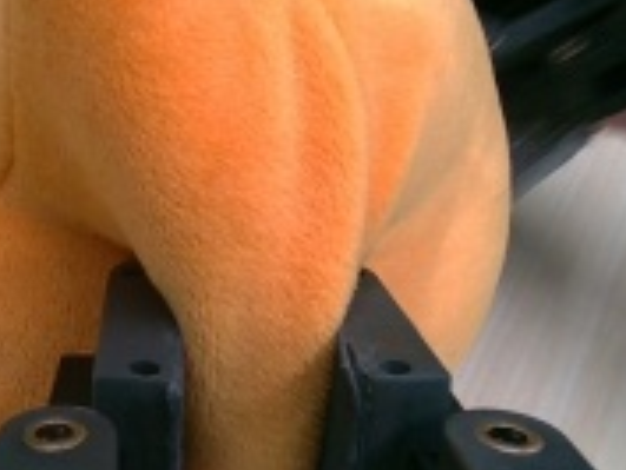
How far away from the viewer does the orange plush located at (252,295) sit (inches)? 3.3
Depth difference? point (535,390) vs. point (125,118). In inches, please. 6.4
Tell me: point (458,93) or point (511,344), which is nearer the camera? point (458,93)
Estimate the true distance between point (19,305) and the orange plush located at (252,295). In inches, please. 1.3
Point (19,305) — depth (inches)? 3.7
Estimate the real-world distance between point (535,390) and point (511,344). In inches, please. 0.6
